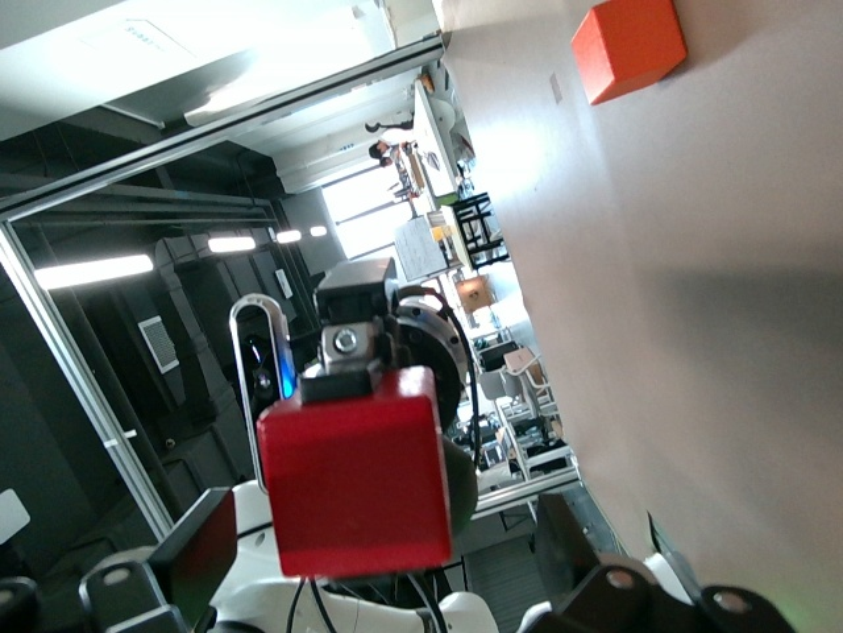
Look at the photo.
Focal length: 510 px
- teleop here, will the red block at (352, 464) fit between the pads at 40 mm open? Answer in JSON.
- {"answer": false}
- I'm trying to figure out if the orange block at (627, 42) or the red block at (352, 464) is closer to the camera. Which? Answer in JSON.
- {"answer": "red block"}
